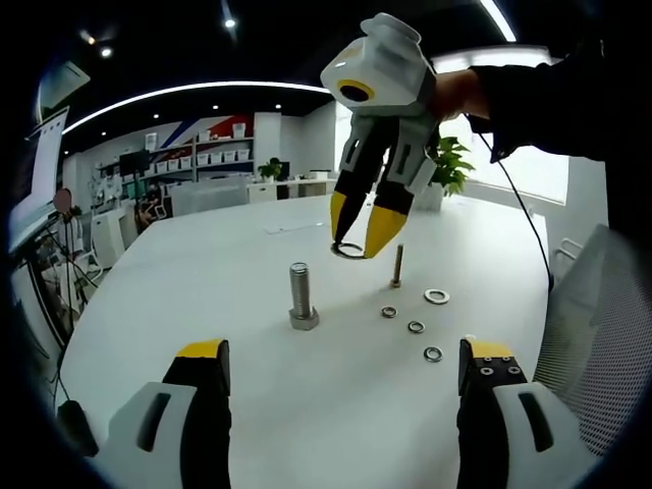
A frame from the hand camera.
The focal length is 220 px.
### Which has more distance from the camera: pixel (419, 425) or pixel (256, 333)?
Pixel (256, 333)

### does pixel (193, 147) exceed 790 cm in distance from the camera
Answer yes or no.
No

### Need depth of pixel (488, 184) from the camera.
189.0 cm

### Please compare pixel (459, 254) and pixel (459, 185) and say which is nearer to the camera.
Pixel (459, 254)

